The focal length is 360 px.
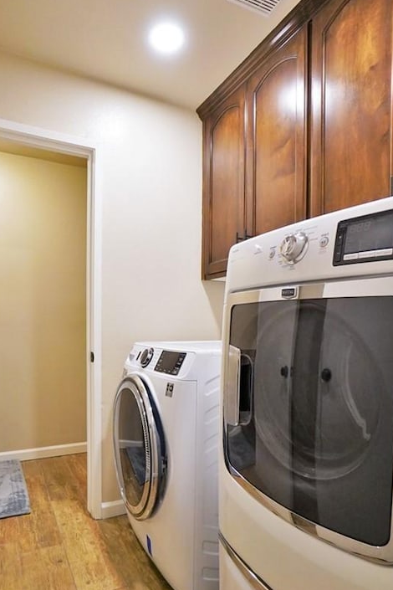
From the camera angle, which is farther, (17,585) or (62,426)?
(62,426)

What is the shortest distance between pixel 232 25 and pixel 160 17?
33 centimetres

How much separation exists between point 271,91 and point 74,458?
2947mm

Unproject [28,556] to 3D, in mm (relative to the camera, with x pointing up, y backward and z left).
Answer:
(-1280, -1581, 819)

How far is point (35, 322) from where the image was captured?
297cm

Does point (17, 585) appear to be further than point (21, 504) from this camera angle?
No

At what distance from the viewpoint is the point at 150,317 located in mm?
2231

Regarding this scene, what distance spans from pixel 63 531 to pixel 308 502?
5.39 feet

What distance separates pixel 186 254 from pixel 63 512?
5.85 feet

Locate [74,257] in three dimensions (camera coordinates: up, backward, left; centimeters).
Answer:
(32, -315, 108)

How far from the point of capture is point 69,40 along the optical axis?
1849mm

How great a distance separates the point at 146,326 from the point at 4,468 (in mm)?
1658

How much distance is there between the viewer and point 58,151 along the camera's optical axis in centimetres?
209

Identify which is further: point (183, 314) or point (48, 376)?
point (48, 376)

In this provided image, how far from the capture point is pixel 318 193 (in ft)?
5.14

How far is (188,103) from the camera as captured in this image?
7.83ft

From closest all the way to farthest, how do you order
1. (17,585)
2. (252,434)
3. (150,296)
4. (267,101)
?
(252,434)
(17,585)
(267,101)
(150,296)

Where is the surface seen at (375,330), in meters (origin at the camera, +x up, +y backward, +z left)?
(-0.07, -0.70, -0.35)

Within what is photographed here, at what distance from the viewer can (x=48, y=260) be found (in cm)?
305

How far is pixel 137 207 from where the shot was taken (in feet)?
7.31

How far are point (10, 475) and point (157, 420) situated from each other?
1769 millimetres

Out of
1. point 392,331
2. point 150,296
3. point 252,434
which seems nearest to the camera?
point 392,331

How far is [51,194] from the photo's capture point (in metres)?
3.09
